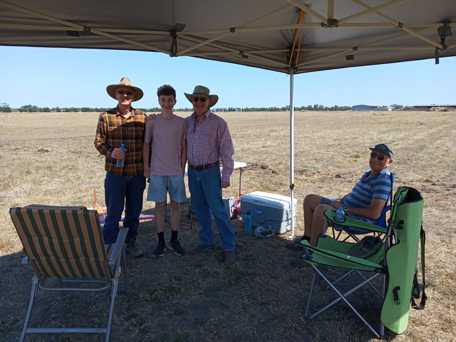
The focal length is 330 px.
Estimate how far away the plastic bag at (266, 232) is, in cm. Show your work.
Edges: (254, 232), (274, 230)
Actual size ≈ 27.6 cm
Size in pixels = √((274 - 254)² + (232 - 230)²) = 20 px
Depth = focal length × actual size / size in pixels = 330 × 27.6 / 20 = 455.4 cm
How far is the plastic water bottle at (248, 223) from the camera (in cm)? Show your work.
Edges: (248, 209), (248, 234)
Actual size ≈ 35.0 cm
Size in pixels = 234 - 209 = 25 px
Depth = focal length × actual size / size in pixels = 330 × 35.0 / 25 = 462.0 cm
